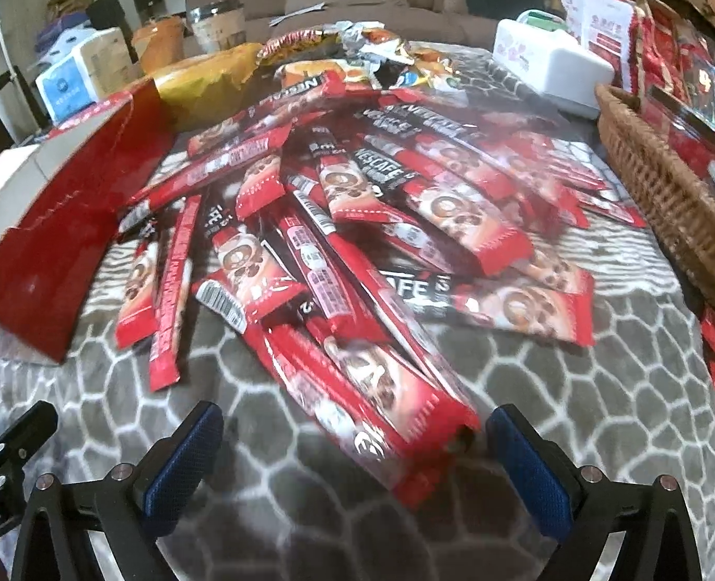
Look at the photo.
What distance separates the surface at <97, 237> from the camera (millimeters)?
165 mm.
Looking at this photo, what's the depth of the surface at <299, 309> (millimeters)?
122 mm.
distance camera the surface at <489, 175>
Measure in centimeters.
16.4 cm.
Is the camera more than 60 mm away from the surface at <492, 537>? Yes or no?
Yes.
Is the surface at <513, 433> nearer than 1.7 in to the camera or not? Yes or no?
No.
